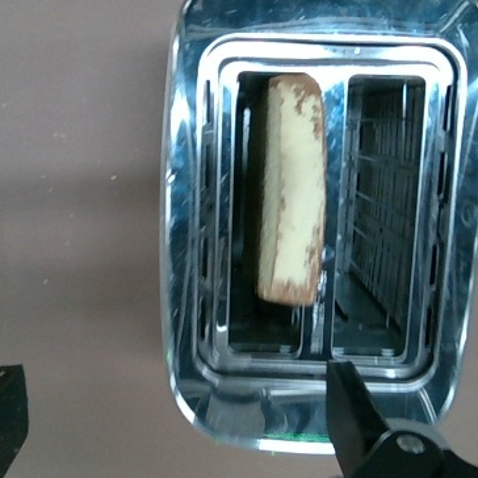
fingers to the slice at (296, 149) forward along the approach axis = 4.8 cm
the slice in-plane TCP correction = 4.6 cm right and 7.0 cm up
